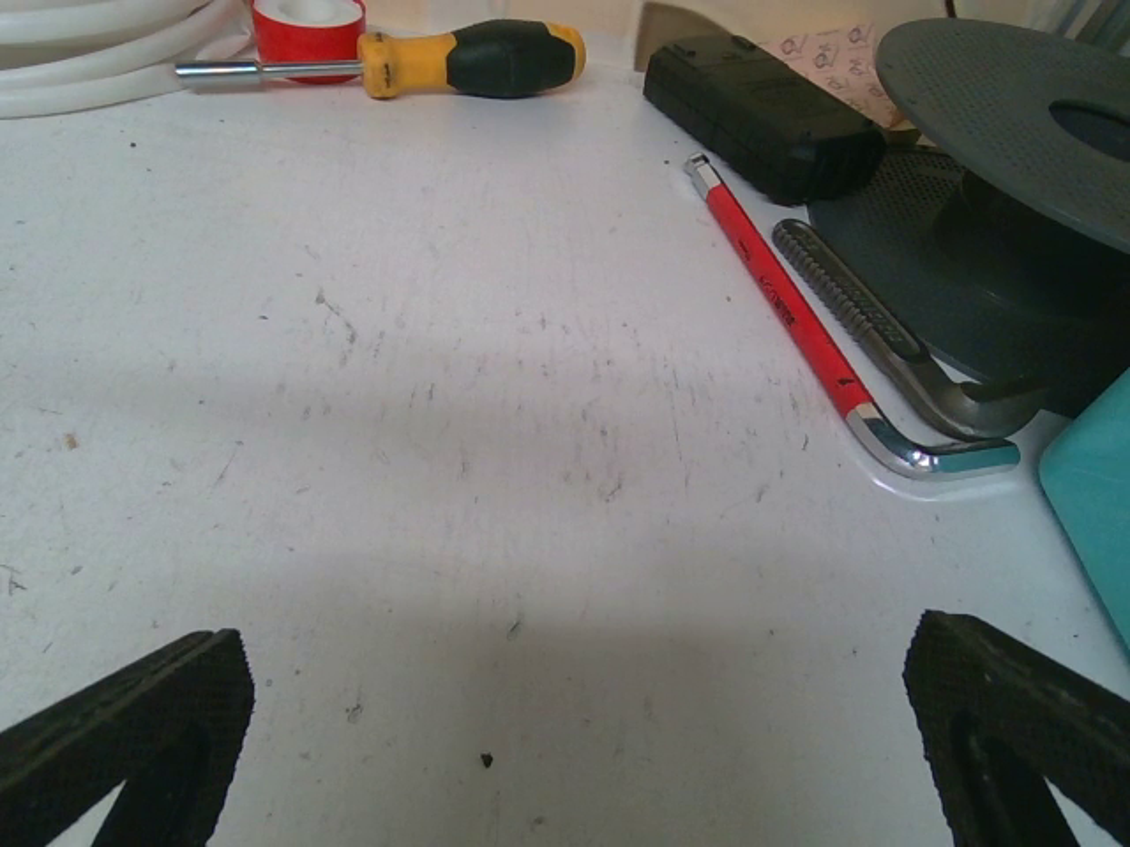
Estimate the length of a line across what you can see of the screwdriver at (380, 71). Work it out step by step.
Physical size ≈ 2.7 cm
Opposite edges: (380, 34), (380, 97)
Apparent size = 97 - 34 = 63 px
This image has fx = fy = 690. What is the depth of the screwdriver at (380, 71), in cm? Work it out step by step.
Distance from the camera = focal length * physical size / apparent size = 690 * 2.7 / 63 = 29.6 cm
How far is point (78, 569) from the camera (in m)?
0.159
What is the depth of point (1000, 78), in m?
0.274
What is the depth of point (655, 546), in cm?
19.2
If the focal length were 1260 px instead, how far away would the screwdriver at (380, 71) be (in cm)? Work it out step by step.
Distance from the camera = focal length * physical size / apparent size = 1260 * 2.7 / 63 = 54.0 cm
